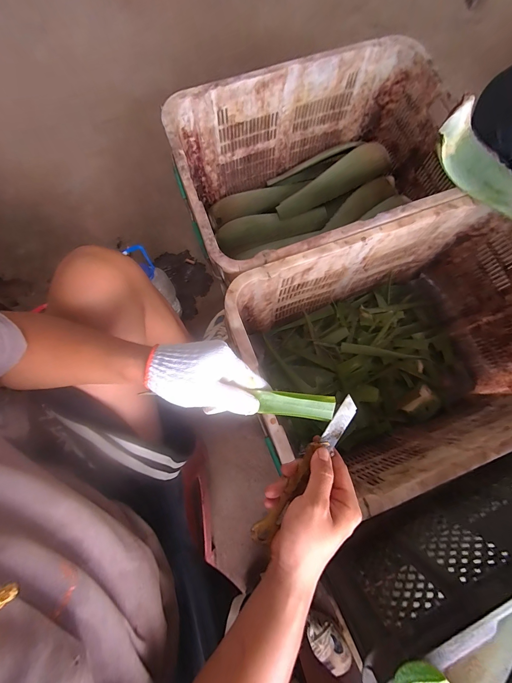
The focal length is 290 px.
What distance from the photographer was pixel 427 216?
2.061 feet

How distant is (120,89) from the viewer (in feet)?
3.71

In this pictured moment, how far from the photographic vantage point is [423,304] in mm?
925

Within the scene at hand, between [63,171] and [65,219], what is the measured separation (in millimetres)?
208

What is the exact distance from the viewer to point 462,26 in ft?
4.58

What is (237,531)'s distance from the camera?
795 millimetres

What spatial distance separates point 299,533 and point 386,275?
790 millimetres

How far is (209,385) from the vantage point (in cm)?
30.3

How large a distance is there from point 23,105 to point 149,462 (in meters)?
1.45

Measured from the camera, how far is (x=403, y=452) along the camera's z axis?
0.65 m

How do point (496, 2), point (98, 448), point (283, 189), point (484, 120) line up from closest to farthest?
1. point (98, 448)
2. point (484, 120)
3. point (283, 189)
4. point (496, 2)

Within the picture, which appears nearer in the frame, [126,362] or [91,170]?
[126,362]

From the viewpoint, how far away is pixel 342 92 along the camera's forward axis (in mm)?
838

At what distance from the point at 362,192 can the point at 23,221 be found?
111.7 centimetres

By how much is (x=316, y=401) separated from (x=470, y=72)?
5.721 ft

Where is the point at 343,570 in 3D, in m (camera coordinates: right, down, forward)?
(0.144, 0.377, 0.483)

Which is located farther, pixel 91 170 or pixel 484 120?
pixel 91 170

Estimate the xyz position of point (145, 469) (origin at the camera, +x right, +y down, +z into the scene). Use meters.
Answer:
(-0.166, 0.191, 0.437)

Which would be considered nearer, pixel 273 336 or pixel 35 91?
pixel 273 336

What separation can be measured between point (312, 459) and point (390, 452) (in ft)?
1.57

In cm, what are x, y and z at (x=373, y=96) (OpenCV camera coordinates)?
(35.2, -73.4, 87.8)

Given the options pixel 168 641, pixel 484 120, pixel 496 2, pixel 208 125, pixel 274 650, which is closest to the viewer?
pixel 274 650

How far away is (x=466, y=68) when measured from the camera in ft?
4.16
